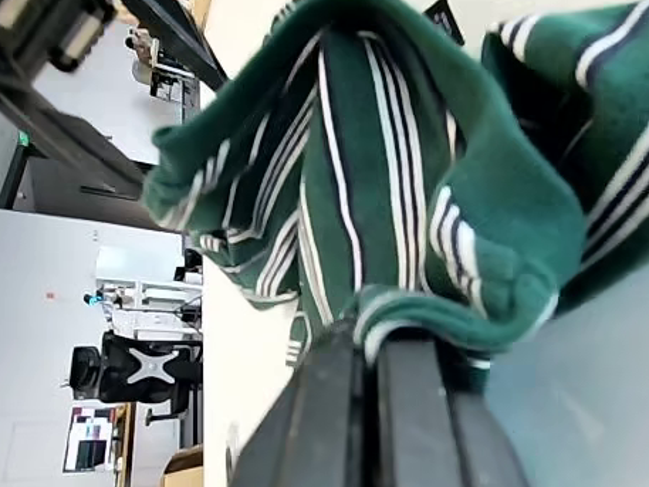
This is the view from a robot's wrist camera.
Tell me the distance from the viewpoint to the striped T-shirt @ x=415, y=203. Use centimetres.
11.9 cm.
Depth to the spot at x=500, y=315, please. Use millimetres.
77 mm.
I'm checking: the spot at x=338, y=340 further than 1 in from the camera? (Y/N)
Y.
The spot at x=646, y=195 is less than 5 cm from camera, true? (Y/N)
N.
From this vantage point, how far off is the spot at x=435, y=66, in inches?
4.4 in.
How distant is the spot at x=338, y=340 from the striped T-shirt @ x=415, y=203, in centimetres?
5.9 cm.
